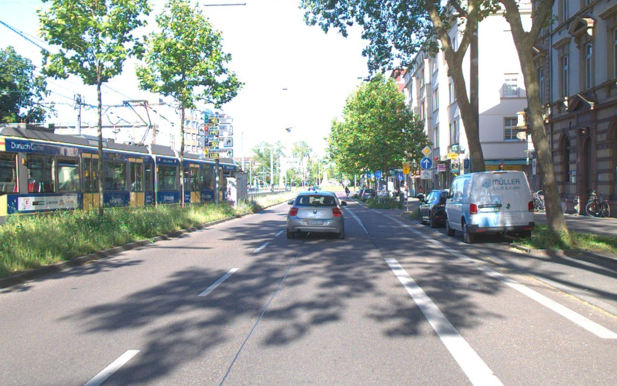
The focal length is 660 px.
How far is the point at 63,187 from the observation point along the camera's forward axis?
934 inches

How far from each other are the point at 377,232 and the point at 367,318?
48.5 feet

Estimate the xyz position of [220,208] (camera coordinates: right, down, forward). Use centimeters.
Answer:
(-413, 71, 3106)

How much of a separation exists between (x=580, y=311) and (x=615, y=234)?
11.8 metres

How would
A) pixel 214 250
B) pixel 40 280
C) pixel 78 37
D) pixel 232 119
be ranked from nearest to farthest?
pixel 40 280, pixel 214 250, pixel 78 37, pixel 232 119

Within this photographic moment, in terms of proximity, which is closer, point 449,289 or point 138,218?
point 449,289

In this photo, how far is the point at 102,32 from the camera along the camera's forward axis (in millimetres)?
19123

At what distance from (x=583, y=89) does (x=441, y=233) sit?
13.8 meters

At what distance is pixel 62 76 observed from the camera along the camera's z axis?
1914 centimetres

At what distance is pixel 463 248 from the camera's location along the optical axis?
16940mm

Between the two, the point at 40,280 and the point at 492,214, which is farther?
the point at 492,214

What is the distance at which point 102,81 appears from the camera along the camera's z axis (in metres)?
19.8

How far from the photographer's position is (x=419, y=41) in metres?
29.1

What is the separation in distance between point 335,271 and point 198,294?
3.24 metres

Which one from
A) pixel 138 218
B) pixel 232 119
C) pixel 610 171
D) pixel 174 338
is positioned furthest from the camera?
pixel 232 119

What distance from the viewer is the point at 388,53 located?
3033 cm

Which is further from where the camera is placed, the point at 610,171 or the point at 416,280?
the point at 610,171

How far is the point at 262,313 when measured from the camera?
26.6 ft

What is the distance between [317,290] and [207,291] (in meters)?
1.64

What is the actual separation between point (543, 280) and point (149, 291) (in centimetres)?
653

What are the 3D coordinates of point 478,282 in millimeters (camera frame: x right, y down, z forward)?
(2801, 1407, 10762)

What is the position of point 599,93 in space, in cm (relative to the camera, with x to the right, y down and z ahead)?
(1327, -433, 2965)

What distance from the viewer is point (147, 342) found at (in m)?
6.66
